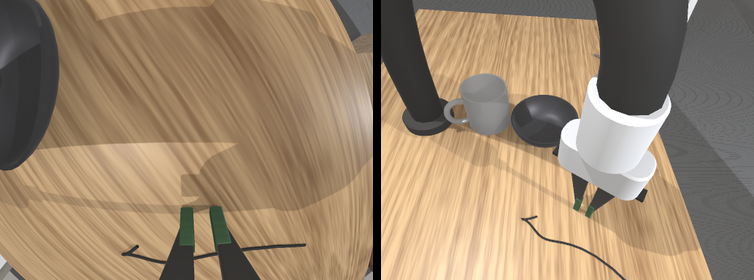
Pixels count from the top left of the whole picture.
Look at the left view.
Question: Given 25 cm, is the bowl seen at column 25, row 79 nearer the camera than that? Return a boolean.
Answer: true

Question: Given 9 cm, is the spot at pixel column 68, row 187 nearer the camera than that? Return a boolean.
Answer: false

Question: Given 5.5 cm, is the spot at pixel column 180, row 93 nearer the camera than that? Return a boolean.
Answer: false

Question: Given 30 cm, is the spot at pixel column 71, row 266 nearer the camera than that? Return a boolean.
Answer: true

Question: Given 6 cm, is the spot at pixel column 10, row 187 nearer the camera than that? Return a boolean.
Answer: false

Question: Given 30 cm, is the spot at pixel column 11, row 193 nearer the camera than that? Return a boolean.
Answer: true

